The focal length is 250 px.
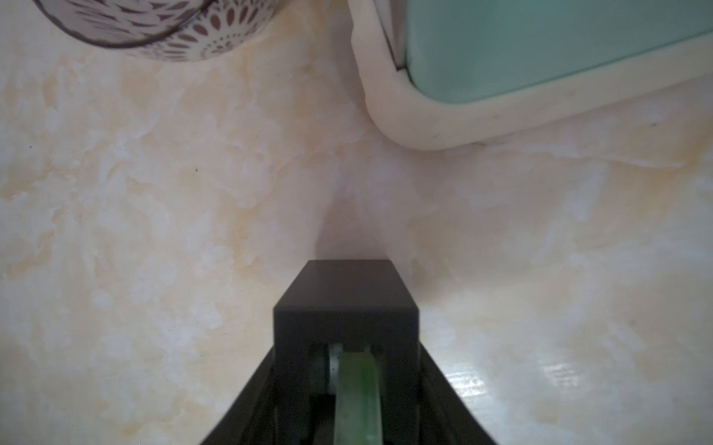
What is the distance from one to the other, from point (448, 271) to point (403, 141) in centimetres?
6.3

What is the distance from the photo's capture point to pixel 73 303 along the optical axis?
17.4cm

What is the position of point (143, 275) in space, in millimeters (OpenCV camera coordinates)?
(-131, 37, 161)

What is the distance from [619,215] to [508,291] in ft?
0.18

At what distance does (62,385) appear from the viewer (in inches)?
7.09

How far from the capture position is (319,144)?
5.27 inches

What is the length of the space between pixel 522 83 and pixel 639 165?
7.7 centimetres

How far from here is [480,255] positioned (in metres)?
0.12

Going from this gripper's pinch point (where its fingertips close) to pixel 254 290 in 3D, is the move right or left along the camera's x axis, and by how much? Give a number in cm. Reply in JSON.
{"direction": "left", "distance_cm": 5.5}

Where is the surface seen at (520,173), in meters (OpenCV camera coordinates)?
(0.080, -0.018, 0.115)

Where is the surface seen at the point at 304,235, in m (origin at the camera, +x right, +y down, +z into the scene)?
(-0.024, 0.011, 0.138)

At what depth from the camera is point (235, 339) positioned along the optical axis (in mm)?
150

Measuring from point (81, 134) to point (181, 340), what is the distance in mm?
144

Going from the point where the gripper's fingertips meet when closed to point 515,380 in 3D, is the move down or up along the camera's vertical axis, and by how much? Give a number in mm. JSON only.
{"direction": "down", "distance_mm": 24}

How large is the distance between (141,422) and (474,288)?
226 mm

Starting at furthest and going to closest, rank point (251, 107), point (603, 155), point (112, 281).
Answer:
1. point (112, 281)
2. point (251, 107)
3. point (603, 155)

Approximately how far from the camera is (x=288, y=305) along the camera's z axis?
7.4 cm

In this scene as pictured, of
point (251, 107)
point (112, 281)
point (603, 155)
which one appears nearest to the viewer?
point (603, 155)

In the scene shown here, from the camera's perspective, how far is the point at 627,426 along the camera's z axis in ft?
0.36

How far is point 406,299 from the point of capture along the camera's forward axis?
76 millimetres

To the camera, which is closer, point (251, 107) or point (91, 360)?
point (251, 107)

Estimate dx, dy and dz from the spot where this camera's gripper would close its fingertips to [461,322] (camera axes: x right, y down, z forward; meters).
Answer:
(0.056, 0.000, 0.028)

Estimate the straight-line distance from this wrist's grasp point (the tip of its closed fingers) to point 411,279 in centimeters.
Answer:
5.0

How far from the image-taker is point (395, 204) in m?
0.13

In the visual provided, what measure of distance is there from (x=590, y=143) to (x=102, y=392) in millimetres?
318

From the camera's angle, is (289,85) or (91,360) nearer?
(289,85)
